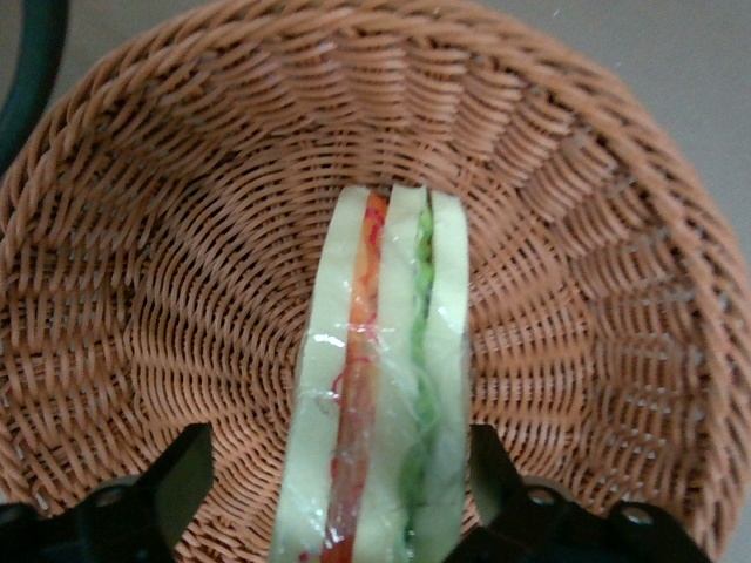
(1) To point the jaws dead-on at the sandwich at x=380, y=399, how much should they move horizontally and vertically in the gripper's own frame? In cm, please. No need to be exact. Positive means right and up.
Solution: (+1, +3)
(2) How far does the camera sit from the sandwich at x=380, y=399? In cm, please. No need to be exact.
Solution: 13
